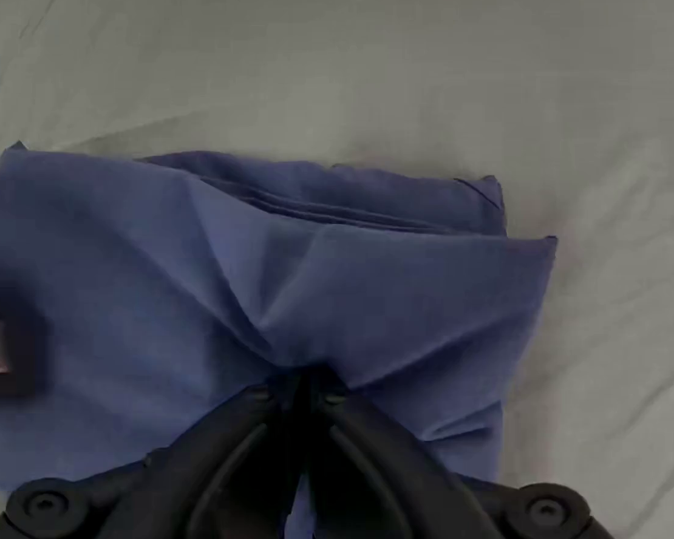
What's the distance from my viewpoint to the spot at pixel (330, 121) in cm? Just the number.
14.1
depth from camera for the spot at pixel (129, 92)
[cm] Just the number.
15.9
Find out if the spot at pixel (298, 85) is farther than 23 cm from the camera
No
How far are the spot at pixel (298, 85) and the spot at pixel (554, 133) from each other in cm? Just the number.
12.4
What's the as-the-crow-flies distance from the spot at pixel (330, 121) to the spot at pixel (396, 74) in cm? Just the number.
4.2
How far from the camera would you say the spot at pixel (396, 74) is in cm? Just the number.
14.4
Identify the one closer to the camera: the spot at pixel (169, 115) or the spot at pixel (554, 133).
spot at pixel (554, 133)
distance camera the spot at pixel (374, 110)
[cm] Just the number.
14.1
